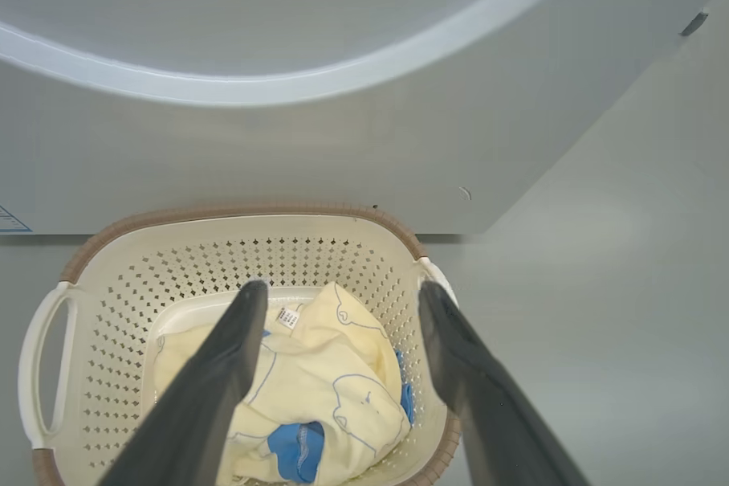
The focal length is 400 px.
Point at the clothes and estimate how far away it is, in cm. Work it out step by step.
Location: (327, 374)
Endpoints: (301, 484), (361, 304)
Apparent size = sqrt((361 - 301)**2 + (484 - 304)**2) = 190 px
Actual size ~ 16.0 cm
Depth = focal length * actual size / apparent size = 400 * 16.0 / 190 = 33.7 cm
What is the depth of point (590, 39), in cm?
23.5
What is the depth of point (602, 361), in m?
0.46
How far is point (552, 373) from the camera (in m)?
0.45
